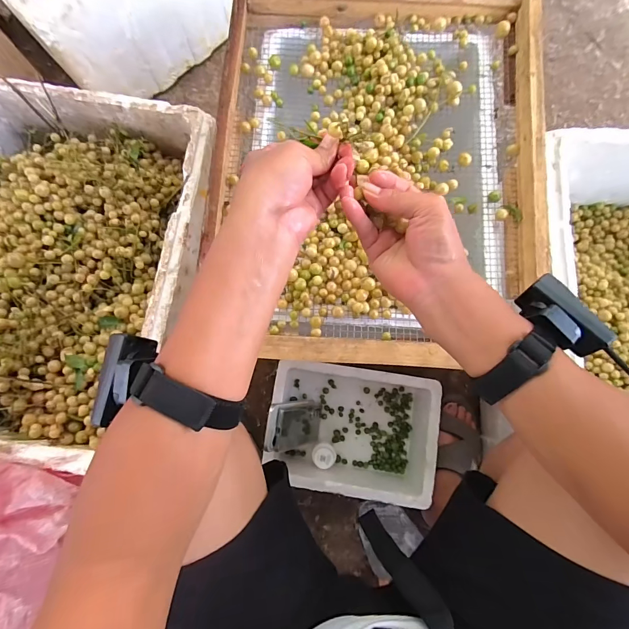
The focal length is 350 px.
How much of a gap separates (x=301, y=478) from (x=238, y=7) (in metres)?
0.765

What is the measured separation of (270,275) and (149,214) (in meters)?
0.422

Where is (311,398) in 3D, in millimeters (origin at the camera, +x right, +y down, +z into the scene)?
(-7, 181, 758)

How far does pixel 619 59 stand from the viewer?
91.2cm

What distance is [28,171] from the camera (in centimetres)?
53.2

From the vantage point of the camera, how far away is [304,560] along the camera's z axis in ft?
1.306

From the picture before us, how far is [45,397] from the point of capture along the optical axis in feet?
1.664

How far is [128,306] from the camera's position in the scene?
20.92 inches

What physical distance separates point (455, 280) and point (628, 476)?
0.172 metres

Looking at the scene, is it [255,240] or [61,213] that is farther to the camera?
[61,213]

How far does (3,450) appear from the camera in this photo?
463 millimetres

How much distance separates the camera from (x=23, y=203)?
20.71 inches

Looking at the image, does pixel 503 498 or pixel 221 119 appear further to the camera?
pixel 221 119

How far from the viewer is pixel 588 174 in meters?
0.615

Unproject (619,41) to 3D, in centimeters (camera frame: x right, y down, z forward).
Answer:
(81.5, -73.1, 92.0)

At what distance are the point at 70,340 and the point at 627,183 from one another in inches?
39.63

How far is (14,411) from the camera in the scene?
49.3cm

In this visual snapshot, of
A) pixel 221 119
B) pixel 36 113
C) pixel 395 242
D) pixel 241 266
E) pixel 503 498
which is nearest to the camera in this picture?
pixel 241 266

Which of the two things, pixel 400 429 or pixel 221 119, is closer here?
pixel 221 119

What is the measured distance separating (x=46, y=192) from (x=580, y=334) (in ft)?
2.295

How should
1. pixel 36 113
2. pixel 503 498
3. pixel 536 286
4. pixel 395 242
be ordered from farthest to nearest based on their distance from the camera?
pixel 36 113, pixel 503 498, pixel 395 242, pixel 536 286

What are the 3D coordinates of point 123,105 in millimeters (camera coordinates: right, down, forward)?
(-315, -344, 567)

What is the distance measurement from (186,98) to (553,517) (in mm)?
1107
